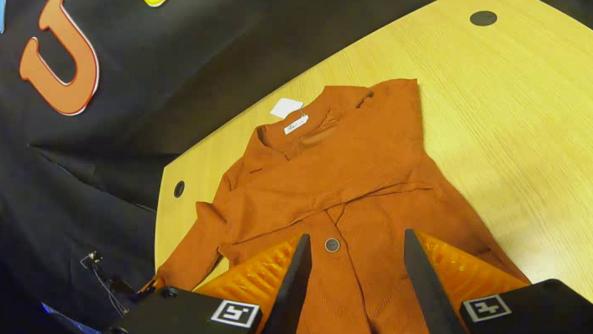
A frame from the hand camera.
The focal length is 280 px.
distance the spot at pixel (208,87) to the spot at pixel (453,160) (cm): 54.2
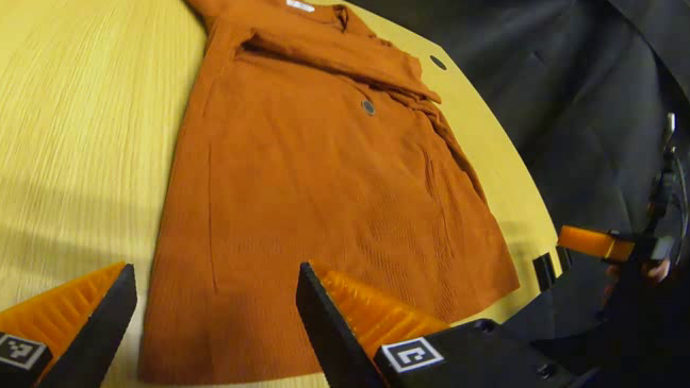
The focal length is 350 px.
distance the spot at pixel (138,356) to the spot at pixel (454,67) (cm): 91.6
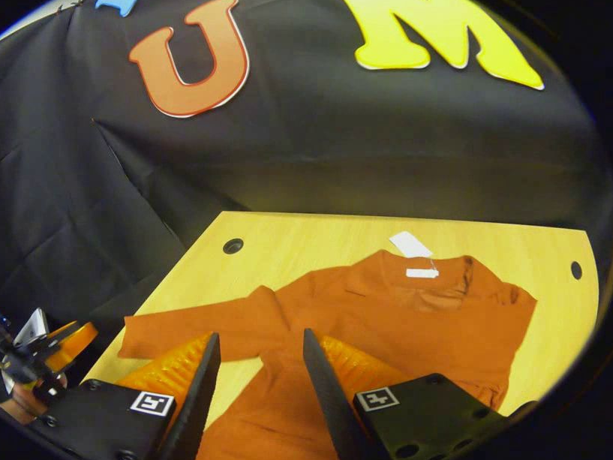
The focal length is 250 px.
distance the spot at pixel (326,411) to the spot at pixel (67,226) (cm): 101.9
